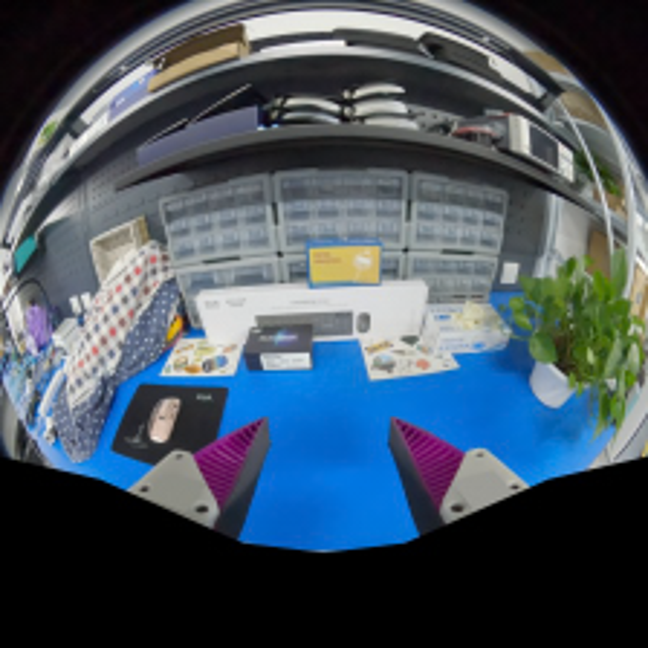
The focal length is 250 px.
farther from viewpoint the spot at pixel (x=403, y=302) vs the spot at pixel (x=256, y=412): the spot at pixel (x=403, y=302)
the spot at pixel (x=125, y=203) depth estimate: 577 mm
range to the spot at pixel (x=516, y=244): 684 mm
the spot at pixel (x=180, y=201)/the spot at pixel (x=163, y=348) farther from lens: the spot at pixel (x=163, y=348)
real distance the spot at pixel (x=163, y=348) to the spot at pixel (x=125, y=203): 536 mm
3D dist the spot at pixel (x=180, y=201) to the spot at pixel (x=166, y=180): 237 mm
